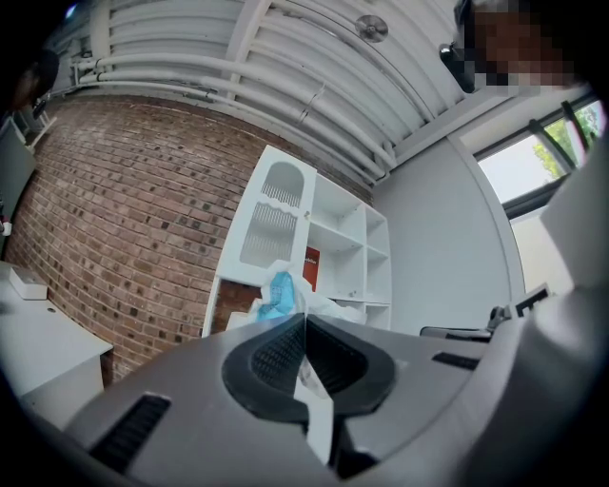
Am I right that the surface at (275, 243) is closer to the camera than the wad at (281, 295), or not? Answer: no
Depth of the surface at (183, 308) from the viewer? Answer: In this image, the depth of the surface at (183, 308) is roughly 551 mm.
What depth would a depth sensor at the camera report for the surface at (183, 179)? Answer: In this image, the depth of the surface at (183, 179) is roughly 689 mm.
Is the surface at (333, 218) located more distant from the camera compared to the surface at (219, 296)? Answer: yes
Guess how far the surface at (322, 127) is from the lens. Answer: The surface at (322, 127) is at a depth of 1038 mm.
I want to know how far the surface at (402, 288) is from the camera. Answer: The distance from the camera to the surface at (402, 288) comes out to 1116 mm.
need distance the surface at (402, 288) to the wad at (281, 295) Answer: Measured point to point, the surface at (402, 288) and the wad at (281, 295) are 1391 mm apart.
